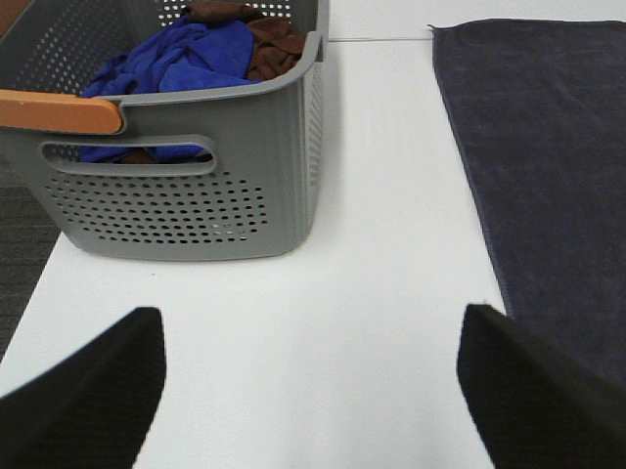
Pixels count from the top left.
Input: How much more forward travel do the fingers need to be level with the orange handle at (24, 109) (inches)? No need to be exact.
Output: 8 inches
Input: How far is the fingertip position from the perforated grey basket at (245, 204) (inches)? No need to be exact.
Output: 10 inches
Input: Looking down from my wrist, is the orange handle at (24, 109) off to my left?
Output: yes
